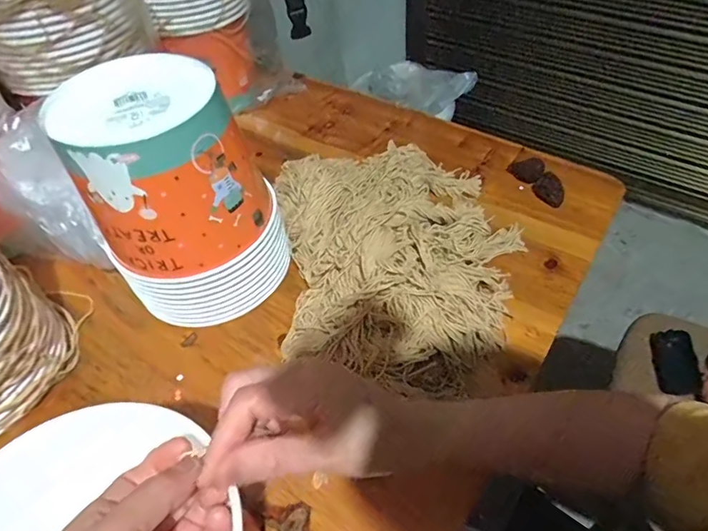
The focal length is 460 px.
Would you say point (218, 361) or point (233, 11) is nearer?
point (218, 361)

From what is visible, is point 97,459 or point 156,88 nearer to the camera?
point 97,459

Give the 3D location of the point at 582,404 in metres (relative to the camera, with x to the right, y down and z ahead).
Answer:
(0.171, 0.104, 0.332)

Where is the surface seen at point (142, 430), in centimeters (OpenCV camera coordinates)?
(-12.1, 9.5, 28.0)

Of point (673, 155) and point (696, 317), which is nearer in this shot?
point (673, 155)

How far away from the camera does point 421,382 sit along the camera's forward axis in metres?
0.404

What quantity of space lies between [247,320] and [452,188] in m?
0.291

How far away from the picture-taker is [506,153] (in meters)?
0.606

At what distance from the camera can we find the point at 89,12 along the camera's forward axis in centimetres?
50.1

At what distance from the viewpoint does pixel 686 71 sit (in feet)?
0.857

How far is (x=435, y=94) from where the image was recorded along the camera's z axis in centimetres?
123.1

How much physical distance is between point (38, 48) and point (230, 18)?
24.1 centimetres

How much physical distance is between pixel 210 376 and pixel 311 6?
1.132m

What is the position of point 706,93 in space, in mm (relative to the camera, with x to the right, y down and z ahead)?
(222, -109, 271)

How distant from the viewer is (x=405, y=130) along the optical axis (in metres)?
0.678

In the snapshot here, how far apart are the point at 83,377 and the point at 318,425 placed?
0.313 m

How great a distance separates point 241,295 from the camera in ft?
1.590

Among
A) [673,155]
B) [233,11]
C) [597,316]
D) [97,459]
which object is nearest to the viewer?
[97,459]

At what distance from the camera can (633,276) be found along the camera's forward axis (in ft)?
4.353

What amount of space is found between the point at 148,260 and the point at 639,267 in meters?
1.381

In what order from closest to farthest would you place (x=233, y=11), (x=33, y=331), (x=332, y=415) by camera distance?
(x=332, y=415), (x=33, y=331), (x=233, y=11)

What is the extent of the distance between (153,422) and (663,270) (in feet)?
4.927

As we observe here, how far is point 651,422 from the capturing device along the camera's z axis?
31.5 cm
